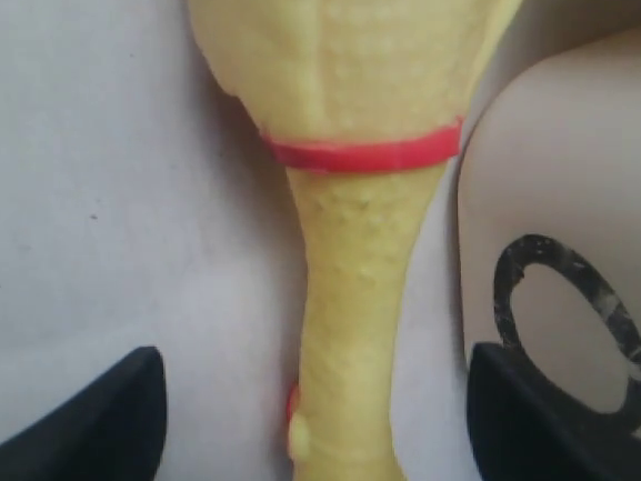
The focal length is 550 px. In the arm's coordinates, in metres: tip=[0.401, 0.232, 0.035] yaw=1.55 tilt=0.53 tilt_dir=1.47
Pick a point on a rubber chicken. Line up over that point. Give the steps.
Rubber chicken: at (356, 83)
Going straight down, the gripper lands at: (221, 281)
Gap right in the picture ≈ 0.011 m
Gap up in the picture ≈ 0.063 m
Picture right, in the arm's axes = (cos(yaw), sin(yaw)) = (cos(1.55), sin(1.55)) = (0.021, 1.000)
Picture up, in the arm's axes = (-sin(yaw), cos(yaw)) = (-1.000, 0.021)
Move = gap right · picture right + gap up · picture up = 0.011 · (0.021, 1.000) + 0.063 · (-1.000, 0.021) = (-0.063, 0.012) m
Target = tip + move = (0.401, 0.232) + (-0.063, 0.012) = (0.338, 0.244) m
Length of the move = √((-0.063)² + 0.012²) = 0.064 m
Already lined up (within 0.02 m)? 0.064 ≥ 0.02, so no
